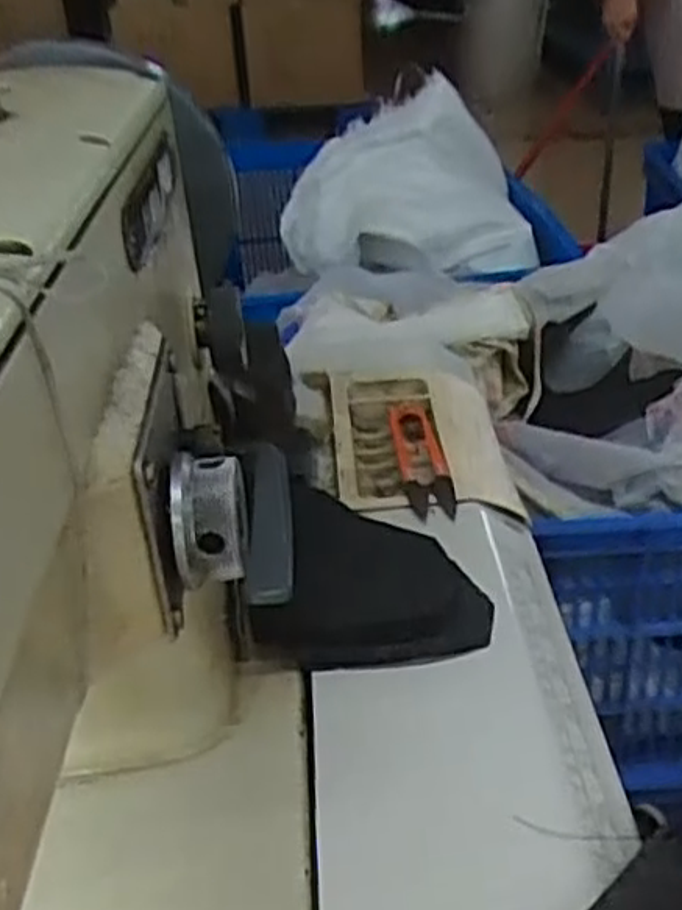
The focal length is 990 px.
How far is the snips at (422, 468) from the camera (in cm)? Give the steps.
Endpoints: (413, 400), (450, 519)
Real size ≈ 7.3 cm
Apparent size = √((450 − 413)² + (519 − 400)²) = 125 px
Depth = focal length × real size / apparent size = 990 × 7.3 / 125 = 57.8 cm
